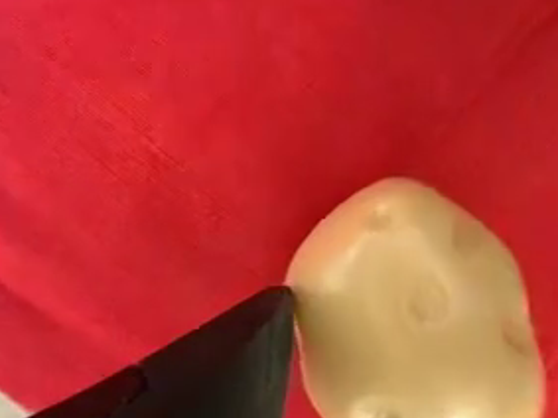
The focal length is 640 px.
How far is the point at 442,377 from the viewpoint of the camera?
0.331ft

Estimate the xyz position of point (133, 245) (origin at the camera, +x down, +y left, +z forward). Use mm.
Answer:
(7, 27, 130)

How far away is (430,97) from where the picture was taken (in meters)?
0.125

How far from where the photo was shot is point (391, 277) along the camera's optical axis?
10.4 centimetres

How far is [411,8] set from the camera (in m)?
0.123

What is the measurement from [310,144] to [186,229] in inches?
1.15

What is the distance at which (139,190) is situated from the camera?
0.422 ft

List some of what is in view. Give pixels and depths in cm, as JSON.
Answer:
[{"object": "red cloth", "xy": [54, 75], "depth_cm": 12.6}, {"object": "pale potato", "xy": [418, 332], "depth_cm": 10.2}]

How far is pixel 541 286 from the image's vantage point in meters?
0.130

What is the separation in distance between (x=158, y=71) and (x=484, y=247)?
69mm

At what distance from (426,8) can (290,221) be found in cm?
5.0

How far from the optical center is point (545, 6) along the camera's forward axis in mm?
122

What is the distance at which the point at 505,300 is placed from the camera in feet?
0.342

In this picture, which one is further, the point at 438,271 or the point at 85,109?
the point at 85,109

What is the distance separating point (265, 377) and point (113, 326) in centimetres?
5.3

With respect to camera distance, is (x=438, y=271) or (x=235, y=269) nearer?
(x=438, y=271)

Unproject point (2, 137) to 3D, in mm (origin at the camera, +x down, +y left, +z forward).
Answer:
(-13, 50, 127)

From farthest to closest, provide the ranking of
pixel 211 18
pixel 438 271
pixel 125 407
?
1. pixel 211 18
2. pixel 438 271
3. pixel 125 407
